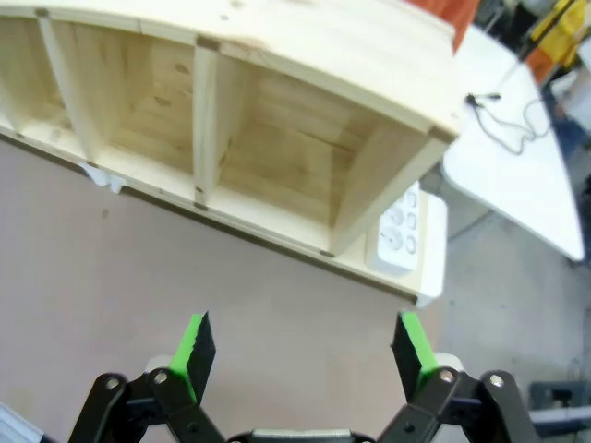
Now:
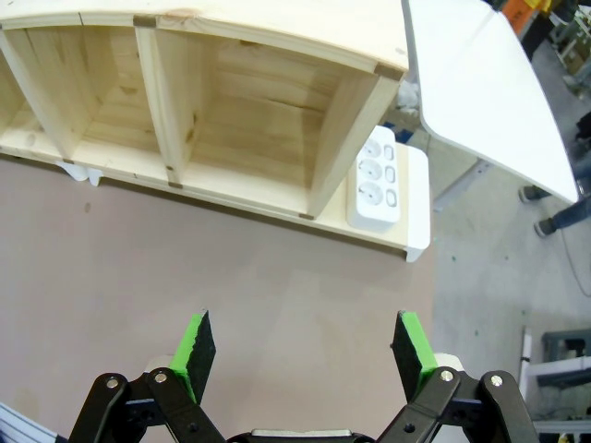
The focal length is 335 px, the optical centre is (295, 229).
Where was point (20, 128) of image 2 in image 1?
[46, 121]
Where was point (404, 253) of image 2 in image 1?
[415, 298]
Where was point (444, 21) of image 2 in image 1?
[471, 69]
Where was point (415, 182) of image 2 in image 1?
[432, 230]
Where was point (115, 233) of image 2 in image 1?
[132, 244]
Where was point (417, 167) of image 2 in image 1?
[436, 216]
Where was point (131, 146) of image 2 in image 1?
[160, 159]
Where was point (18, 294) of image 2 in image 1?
[23, 291]
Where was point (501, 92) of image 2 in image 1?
[519, 146]
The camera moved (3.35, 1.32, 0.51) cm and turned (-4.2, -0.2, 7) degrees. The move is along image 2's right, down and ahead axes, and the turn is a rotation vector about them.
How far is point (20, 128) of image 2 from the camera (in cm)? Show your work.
Same point in image 1: (46, 121)
Lens distortion: too large to triangulate
Depth ~ 41.8 cm
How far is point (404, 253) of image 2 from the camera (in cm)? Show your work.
Same point in image 1: (415, 298)
Lens distortion: too large to triangulate
Depth ~ 55.1 cm
